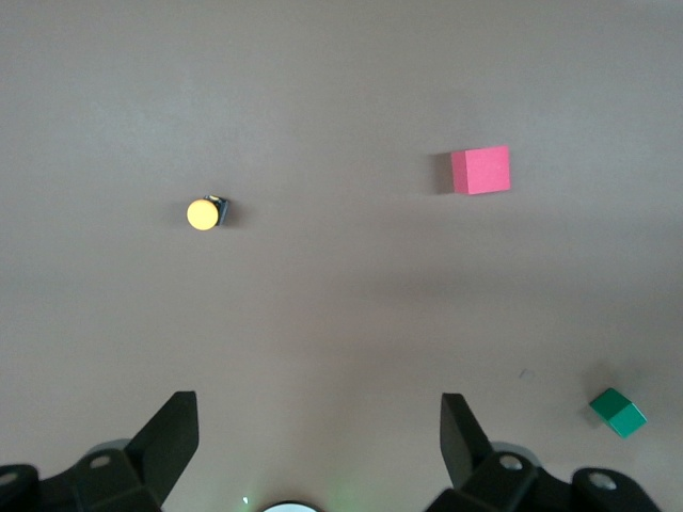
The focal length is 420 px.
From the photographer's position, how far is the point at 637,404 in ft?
2.373

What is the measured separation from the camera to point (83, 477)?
10.1 centimetres

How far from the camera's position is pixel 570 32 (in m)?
0.582

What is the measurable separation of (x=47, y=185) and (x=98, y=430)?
39.6cm

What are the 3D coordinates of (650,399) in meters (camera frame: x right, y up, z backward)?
(0.539, -0.245, -0.722)

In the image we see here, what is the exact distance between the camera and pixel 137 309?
24.85 inches

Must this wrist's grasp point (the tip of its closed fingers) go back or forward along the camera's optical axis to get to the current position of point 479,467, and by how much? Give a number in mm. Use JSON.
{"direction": "back", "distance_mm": 57}

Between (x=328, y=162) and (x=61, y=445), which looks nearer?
(x=328, y=162)

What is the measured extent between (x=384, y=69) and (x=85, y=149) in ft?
1.425

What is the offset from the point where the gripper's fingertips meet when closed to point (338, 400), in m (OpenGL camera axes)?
(0.000, -0.170, -0.522)

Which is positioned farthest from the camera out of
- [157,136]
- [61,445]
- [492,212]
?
[61,445]

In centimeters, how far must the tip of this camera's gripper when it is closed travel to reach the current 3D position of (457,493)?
8.5

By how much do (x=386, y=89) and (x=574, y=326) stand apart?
0.488 m

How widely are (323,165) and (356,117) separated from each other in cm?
8.2

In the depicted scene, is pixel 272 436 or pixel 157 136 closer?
pixel 157 136

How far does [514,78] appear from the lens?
0.591 metres

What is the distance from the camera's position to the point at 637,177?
63.3 centimetres

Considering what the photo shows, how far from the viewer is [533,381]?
0.700 meters

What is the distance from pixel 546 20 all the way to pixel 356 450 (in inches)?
28.63

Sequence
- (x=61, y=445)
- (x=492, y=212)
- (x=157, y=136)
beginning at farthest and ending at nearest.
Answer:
(x=61, y=445)
(x=492, y=212)
(x=157, y=136)

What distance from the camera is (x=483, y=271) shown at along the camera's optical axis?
2.138 feet

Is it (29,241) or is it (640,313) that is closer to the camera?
(29,241)

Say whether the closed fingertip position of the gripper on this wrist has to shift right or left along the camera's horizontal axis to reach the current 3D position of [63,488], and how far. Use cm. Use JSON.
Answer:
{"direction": "left", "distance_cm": 6.0}

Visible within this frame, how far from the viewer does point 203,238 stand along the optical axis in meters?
0.614

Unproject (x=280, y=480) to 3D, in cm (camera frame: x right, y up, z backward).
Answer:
(-11.2, -38.2, -71.2)

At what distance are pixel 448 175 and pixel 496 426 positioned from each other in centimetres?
44.1

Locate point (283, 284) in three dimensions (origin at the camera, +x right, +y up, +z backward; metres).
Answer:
(-0.094, -0.037, -0.637)
